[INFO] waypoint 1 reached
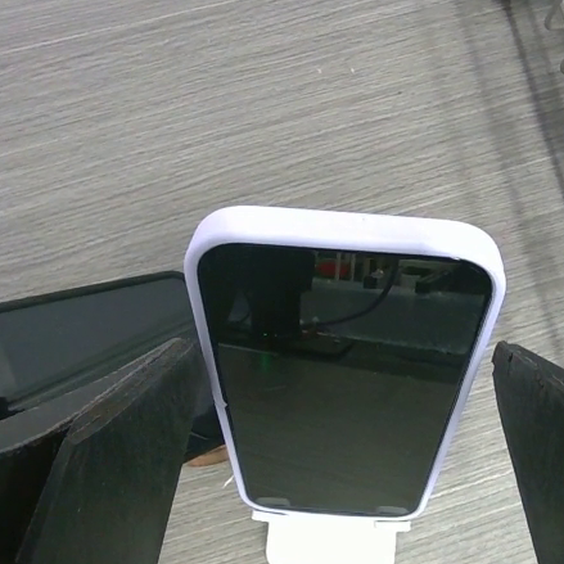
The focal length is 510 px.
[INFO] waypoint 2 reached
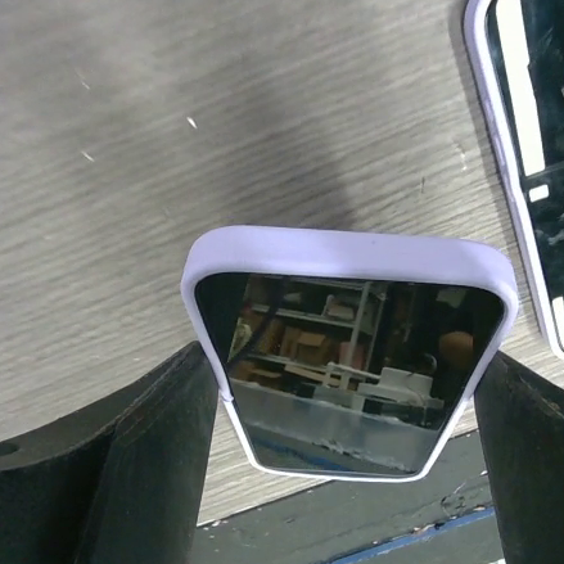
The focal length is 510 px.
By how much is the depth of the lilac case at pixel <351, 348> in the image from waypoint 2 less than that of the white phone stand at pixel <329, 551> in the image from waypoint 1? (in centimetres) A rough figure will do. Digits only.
13
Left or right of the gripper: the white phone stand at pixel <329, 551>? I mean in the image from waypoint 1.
left
